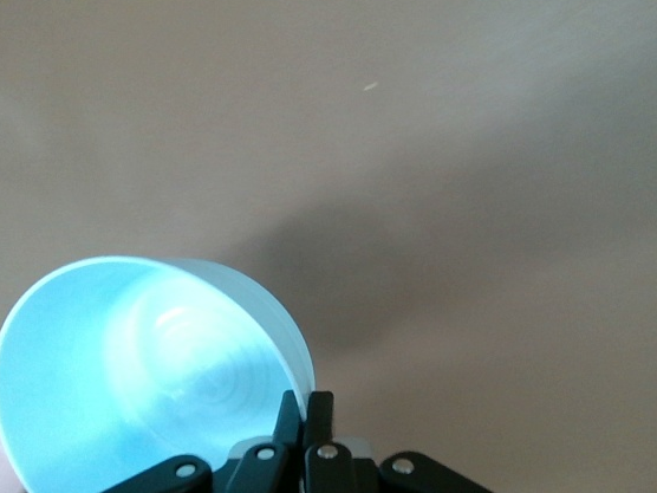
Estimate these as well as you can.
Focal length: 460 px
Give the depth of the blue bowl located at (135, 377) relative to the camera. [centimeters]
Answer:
20.7
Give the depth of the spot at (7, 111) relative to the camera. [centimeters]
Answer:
45.1
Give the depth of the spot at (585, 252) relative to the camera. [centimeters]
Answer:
33.0
